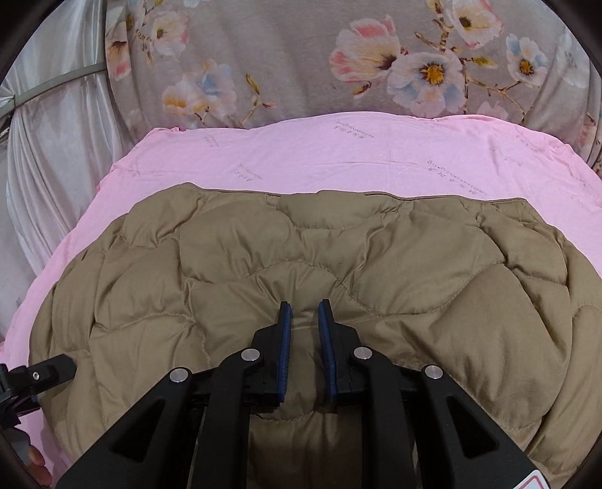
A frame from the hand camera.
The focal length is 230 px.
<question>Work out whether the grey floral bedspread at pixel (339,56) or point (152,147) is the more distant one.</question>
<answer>Out of the grey floral bedspread at pixel (339,56) and point (152,147), the one further from the camera is point (152,147).</answer>
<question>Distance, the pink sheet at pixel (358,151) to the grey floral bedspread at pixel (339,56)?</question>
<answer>As the crow flies, the pink sheet at pixel (358,151) to the grey floral bedspread at pixel (339,56) is 11.4 inches.</answer>
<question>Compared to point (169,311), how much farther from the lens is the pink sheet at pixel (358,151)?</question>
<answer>The camera's distance to the pink sheet at pixel (358,151) is greater than its distance to point (169,311) by 9.9 inches.</answer>
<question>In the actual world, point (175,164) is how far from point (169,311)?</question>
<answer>Going straight from point (175,164) to point (169,311) covers 17.8 inches.</answer>
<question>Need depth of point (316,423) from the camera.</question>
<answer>Point (316,423) lies at roughly 3.1 inches from the camera.</answer>
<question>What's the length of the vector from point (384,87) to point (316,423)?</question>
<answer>Point (384,87) and point (316,423) are 25.7 inches apart.</answer>
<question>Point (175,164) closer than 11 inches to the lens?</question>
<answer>no</answer>
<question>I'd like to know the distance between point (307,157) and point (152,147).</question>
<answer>Going straight from point (307,157) to point (152,147) covers 18.3 inches.</answer>
